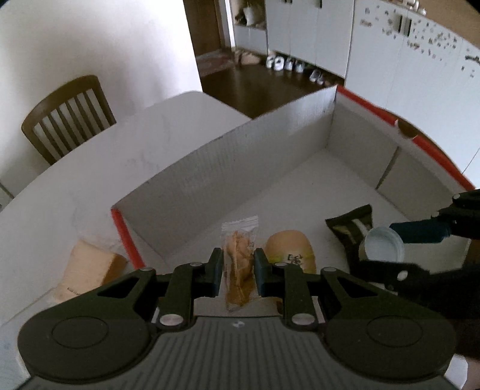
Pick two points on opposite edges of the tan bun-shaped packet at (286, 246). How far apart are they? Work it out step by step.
True size ≈ 4.5 cm
Endpoints: (266, 241), (314, 255)
Size in pixels = √((314 − 266)² + (255 − 241)²) = 50 px
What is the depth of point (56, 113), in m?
0.737
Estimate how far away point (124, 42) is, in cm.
74.3
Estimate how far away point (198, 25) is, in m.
2.094
